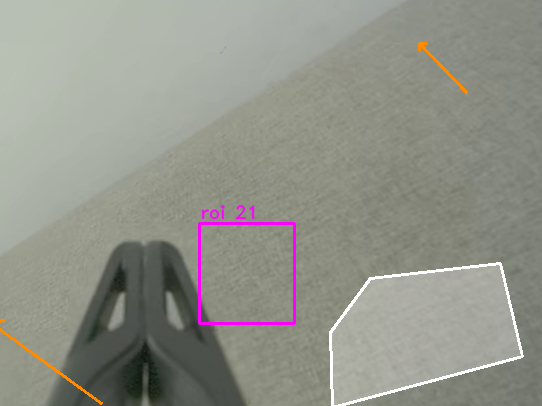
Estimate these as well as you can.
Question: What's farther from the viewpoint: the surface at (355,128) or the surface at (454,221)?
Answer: the surface at (355,128)

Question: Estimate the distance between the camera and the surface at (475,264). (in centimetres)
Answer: approx. 21.6 centimeters

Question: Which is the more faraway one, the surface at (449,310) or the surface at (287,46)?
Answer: the surface at (287,46)

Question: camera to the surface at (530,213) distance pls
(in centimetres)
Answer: approx. 22.2 centimeters

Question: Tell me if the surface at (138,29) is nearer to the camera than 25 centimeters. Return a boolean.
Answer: false

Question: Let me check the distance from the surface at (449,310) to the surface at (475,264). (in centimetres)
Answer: approx. 2.1 centimeters

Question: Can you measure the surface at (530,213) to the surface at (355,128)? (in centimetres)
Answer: approx. 11.3 centimeters

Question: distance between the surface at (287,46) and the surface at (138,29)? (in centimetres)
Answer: approx. 15.7 centimeters

